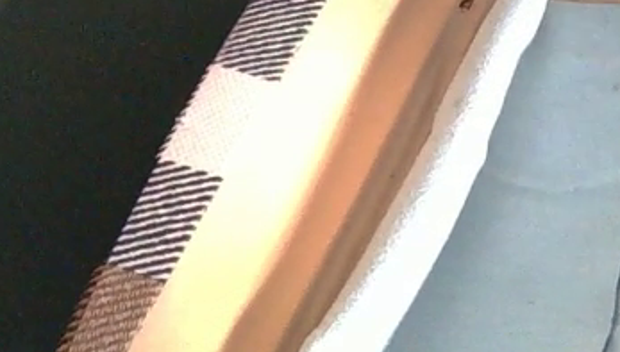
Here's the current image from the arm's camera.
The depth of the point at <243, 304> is 15 cm.
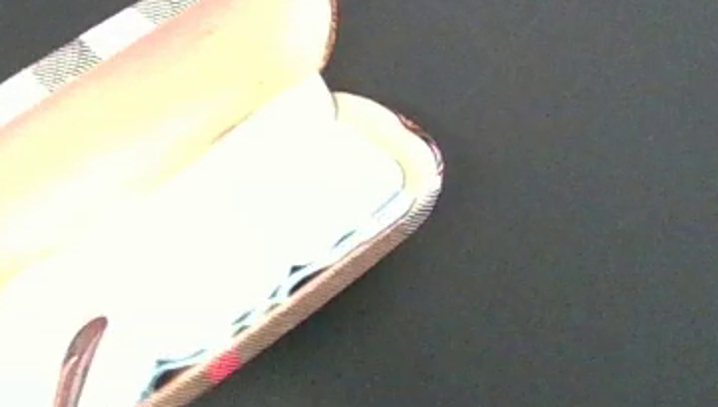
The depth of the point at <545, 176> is 30 cm.
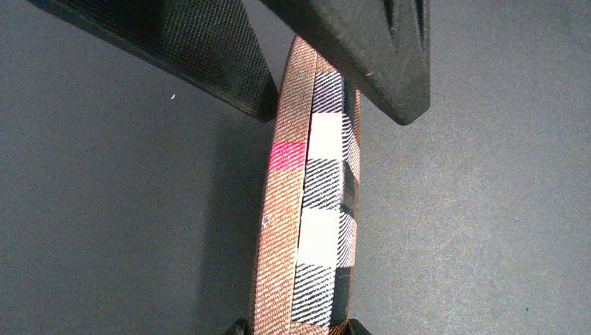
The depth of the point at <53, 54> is 18 cm.
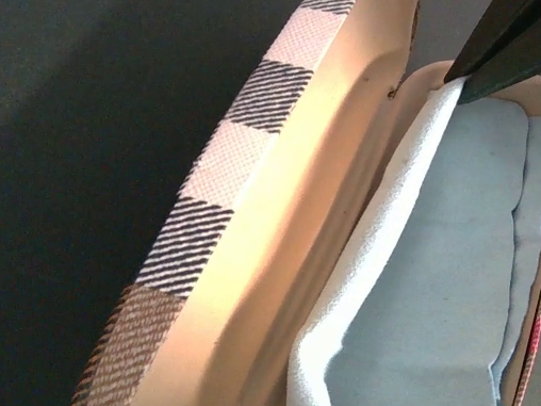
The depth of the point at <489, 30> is 11 cm.
